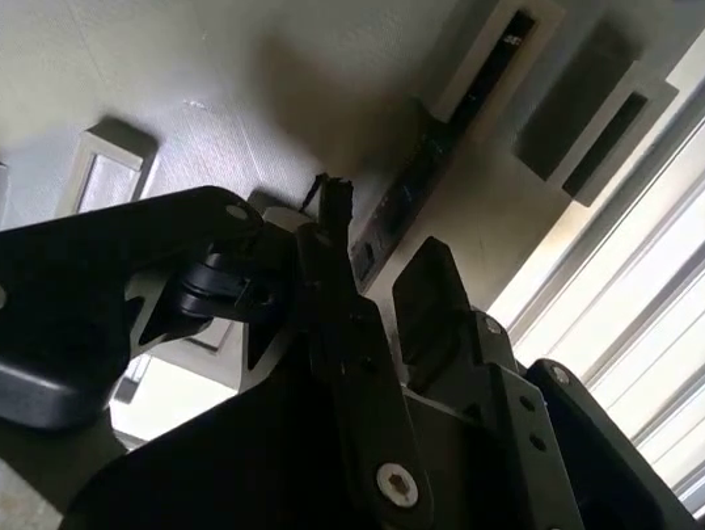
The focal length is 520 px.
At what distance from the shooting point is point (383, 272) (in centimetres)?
14.6

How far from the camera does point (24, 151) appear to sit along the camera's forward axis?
0.151m

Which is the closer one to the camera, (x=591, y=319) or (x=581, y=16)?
(x=581, y=16)

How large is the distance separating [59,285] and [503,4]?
10.6 centimetres

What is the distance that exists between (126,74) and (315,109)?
52 millimetres

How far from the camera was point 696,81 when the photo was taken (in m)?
0.151

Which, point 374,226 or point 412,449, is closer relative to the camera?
point 412,449

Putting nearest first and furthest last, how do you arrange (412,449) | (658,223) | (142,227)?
(412,449), (142,227), (658,223)

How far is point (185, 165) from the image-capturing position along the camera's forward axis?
0.153 meters

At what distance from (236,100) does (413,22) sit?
5.3cm

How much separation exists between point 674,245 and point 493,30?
0.109 m

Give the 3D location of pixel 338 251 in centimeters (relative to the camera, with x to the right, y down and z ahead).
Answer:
(-0.3, -0.3, 11.5)

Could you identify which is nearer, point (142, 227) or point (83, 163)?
point (142, 227)

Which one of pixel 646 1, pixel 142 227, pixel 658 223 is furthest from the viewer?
pixel 658 223

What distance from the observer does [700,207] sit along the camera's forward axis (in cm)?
16.9

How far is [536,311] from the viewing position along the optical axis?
18.8 centimetres

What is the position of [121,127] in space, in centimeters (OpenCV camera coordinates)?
(-6.6, -3.9, 14.8)

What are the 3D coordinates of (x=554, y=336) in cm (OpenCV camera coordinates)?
(7.6, 2.7, 19.3)

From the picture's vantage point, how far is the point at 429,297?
0.129 meters

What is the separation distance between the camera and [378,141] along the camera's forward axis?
0.495 feet

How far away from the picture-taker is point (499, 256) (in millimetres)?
168

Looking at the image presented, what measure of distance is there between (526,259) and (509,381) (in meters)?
0.084

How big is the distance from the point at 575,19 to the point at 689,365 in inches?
5.60
